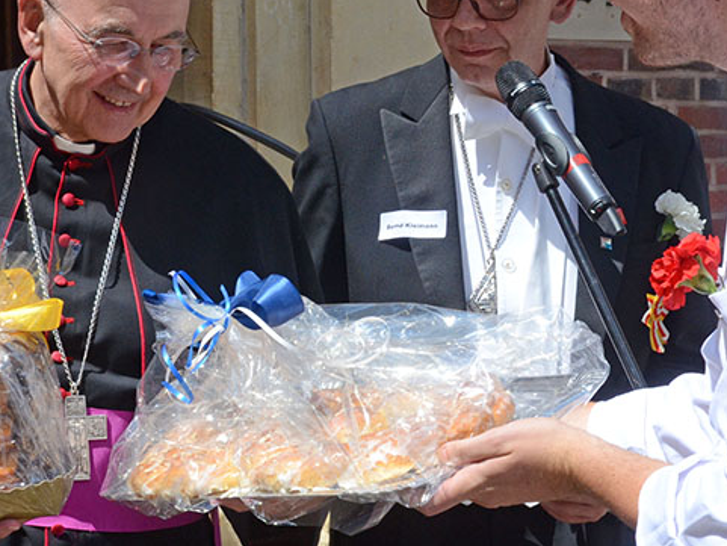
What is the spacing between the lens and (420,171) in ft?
10.7

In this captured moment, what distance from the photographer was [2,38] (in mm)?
5982

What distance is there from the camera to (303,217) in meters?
3.27

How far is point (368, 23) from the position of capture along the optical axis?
523 centimetres

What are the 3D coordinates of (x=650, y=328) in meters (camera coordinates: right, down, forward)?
(0.53, 0.10, 2.82)

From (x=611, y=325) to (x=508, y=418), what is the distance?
23 centimetres

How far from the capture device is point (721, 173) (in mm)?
6036

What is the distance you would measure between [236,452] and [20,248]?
58 centimetres

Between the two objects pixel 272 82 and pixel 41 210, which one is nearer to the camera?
pixel 41 210

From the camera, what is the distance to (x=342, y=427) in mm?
2404

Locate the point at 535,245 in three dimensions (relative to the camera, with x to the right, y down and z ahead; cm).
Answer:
(37, -6, 327)

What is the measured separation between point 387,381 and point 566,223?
40 centimetres

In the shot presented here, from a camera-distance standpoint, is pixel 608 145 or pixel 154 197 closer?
pixel 154 197

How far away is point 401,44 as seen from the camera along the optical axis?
5283 millimetres

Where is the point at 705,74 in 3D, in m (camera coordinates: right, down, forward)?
(1.34, -0.78, 5.96)

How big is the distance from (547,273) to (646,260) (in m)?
0.21

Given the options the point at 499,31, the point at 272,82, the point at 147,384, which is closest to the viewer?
the point at 147,384

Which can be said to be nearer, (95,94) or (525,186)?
(95,94)

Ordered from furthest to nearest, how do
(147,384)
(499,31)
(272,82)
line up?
(272,82) → (499,31) → (147,384)

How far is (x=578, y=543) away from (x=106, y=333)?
41.3 inches

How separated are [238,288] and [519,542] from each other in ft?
2.92

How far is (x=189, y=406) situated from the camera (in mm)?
2399

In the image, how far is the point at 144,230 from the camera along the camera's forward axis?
2.69m
